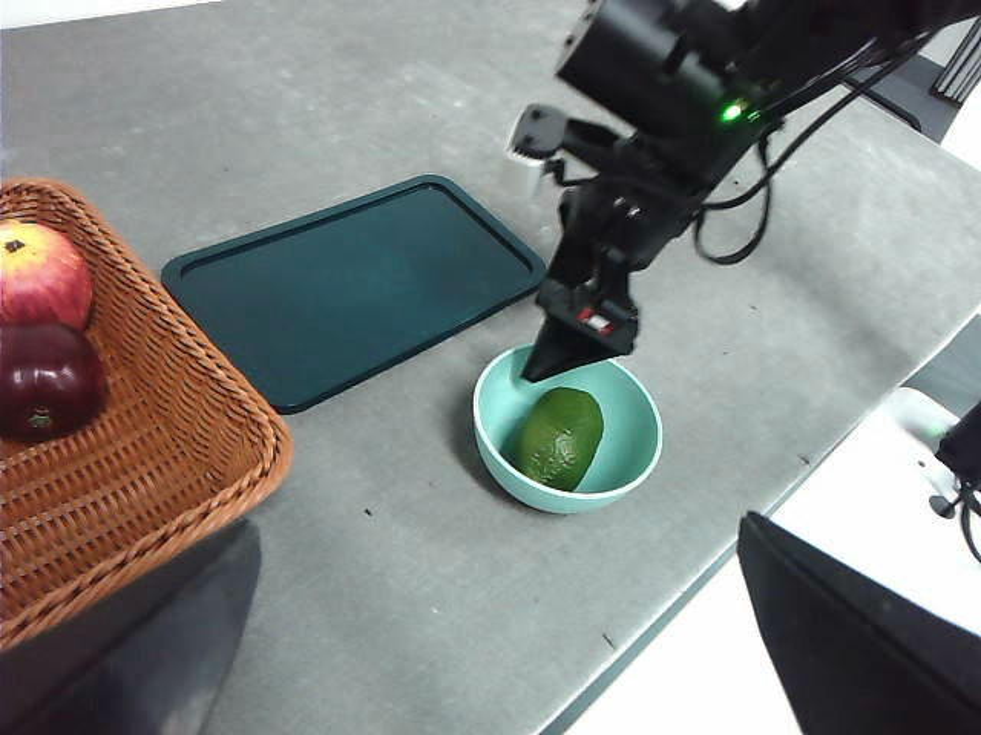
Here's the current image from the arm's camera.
The approach-axis offset between the TCP and the dark tray located at (318,299) is 15.7 inches.
I need to move sideways to line up with the teal bowl located at (629,450), and the move is 3.2 inches to the right.
The left-right offset of the dark tray located at (318,299) with respect to the end effector is 5.4 inches to the left.
Along the tool axis, the teal bowl located at (629,450) sits beyond the tool tip by 11.6 inches.
